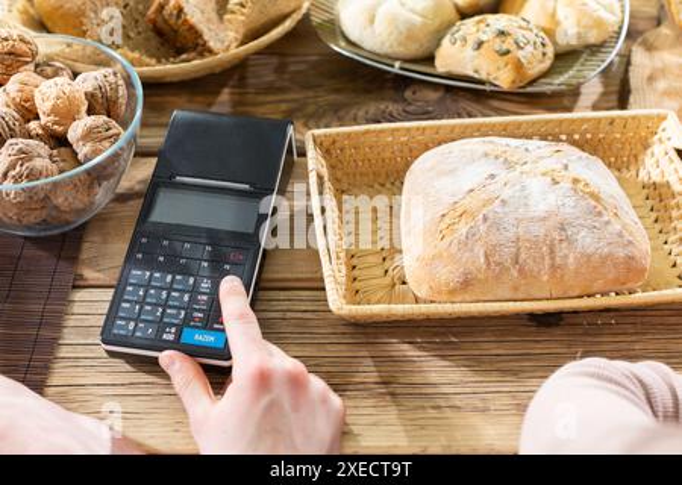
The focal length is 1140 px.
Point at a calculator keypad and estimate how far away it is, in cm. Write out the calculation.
Pixel: (176, 293)
Endpoints: (112, 335), (244, 249)
Span in the image = √((244 - 112)² + (335 - 249)²) = 158 px
Physical span ≈ 11.9 cm
Depth = focal length × physical span / span in the image = 1140 × 11.9 / 158 = 85.9 cm
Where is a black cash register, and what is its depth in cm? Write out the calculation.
Pixel: (199, 232)
Endpoints: (147, 353), (247, 120)
Span in the image = √((247 - 147)² + (353 - 120)²) = 254 px
Physical span ≈ 20.0 cm
Depth = focal length × physical span / span in the image = 1140 × 20.0 / 254 = 89.8 cm
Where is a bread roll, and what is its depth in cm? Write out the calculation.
Pixel: (517, 223)
Endpoints: (402, 214), (647, 238)
Span in the image = √((647 - 402)² + (238 - 214)²) = 246 px
Physical span ≈ 18.7 cm
Depth = focal length × physical span / span in the image = 1140 × 18.7 / 246 = 86.7 cm
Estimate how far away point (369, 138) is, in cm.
95.0
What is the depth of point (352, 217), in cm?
94.6
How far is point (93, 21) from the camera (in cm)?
101.1
